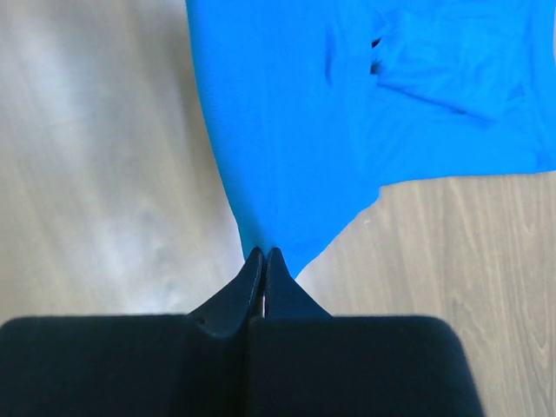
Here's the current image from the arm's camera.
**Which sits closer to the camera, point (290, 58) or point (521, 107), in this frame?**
Depth-wise, of point (290, 58) and point (521, 107), the nearer is point (290, 58).

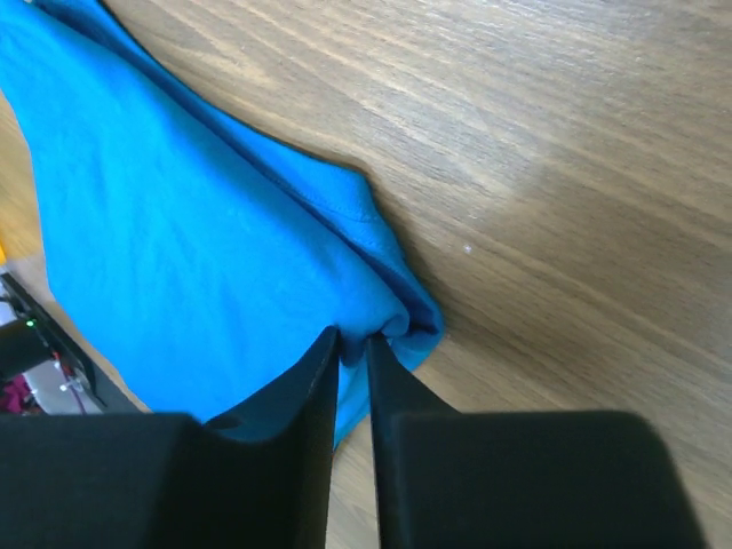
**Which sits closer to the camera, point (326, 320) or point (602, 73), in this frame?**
Depth-wise, of point (326, 320) and point (602, 73), the nearer is point (602, 73).

